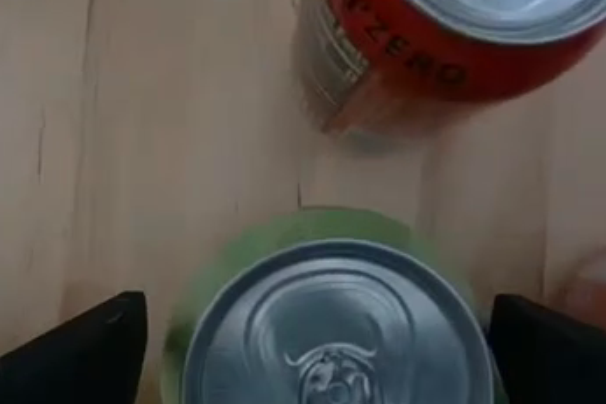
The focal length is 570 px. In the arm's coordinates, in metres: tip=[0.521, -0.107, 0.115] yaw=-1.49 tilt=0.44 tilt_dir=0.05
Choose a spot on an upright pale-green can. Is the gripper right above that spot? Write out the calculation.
Upright pale-green can: at (333, 385)
Going straight down, the gripper lands at: (326, 322)
Gap right in the picture ~ 0.000 m
Gap up in the picture ~ -0.011 m
Picture right, in the arm's axes = (cos(yaw), sin(yaw)) = (cos(-1.49), sin(-1.49)) = (0.081, -0.997)
Picture up, in the arm's axes = (-sin(yaw), cos(yaw)) = (0.997, 0.081)
Move = gap right * picture right + gap up * picture up = 0.000 * (0.081, -0.997) + (-0.011) * (0.997, 0.081) = (-0.011, -0.001) m
Goal = tip + move = (0.521, -0.107) + (-0.011, -0.001) = (0.510, -0.108) m
Length of the move = sqrt((-0.011)**2 + (-0.001)**2) = 0.011 m
Lined up (within 0.02 m)? 0.011 < 0.02, so yes
